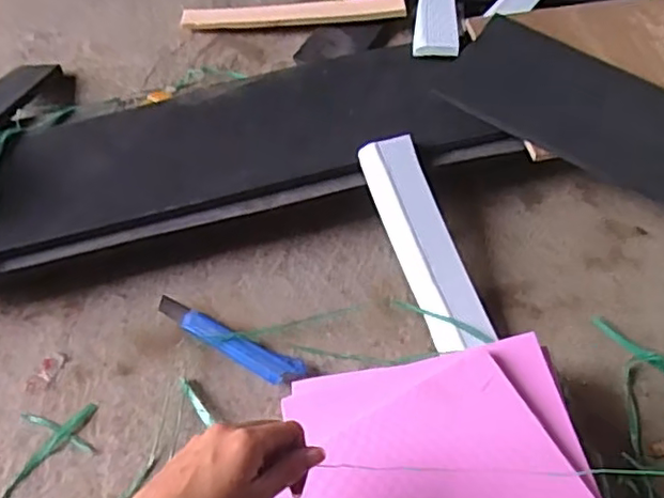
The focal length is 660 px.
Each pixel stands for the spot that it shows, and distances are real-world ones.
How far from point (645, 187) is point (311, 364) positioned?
390 mm

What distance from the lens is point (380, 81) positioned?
761mm

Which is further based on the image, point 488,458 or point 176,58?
point 176,58

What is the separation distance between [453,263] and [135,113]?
0.375 m

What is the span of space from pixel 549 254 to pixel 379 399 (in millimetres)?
288

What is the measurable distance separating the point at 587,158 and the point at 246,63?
45.1 centimetres

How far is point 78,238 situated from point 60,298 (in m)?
0.077

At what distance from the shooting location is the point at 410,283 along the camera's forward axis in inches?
25.79

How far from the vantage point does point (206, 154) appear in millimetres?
702

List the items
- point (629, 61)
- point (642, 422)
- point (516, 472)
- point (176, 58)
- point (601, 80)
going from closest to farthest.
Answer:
point (516, 472), point (642, 422), point (601, 80), point (629, 61), point (176, 58)

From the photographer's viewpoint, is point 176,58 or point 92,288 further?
point 176,58

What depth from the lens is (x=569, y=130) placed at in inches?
26.48

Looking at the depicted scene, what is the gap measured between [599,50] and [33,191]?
0.646m

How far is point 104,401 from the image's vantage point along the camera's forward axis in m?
0.626

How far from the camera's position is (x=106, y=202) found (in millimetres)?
678

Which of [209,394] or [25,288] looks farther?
[25,288]

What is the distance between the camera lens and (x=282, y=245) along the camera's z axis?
720 millimetres

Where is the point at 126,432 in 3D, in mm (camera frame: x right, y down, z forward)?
(-185, 166, 606)

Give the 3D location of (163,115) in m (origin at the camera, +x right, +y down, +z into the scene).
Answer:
(-0.176, -0.139, 0.732)

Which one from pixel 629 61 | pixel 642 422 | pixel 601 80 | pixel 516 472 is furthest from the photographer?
pixel 629 61

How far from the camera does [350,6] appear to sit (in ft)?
2.980

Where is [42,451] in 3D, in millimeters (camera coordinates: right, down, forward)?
(-256, 180, 598)

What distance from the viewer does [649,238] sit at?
71.5 cm
